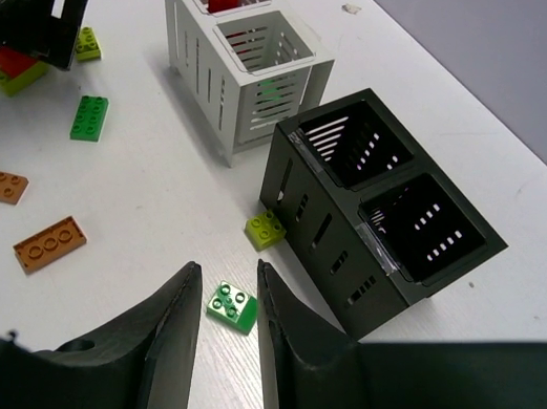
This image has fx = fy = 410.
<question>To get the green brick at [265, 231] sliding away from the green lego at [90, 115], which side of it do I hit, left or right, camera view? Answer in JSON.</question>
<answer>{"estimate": "left"}</answer>
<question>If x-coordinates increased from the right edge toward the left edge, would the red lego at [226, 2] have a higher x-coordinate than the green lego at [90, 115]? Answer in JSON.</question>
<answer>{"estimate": "no"}</answer>
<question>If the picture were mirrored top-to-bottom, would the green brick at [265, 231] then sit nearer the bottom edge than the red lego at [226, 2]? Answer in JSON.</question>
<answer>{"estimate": "no"}</answer>
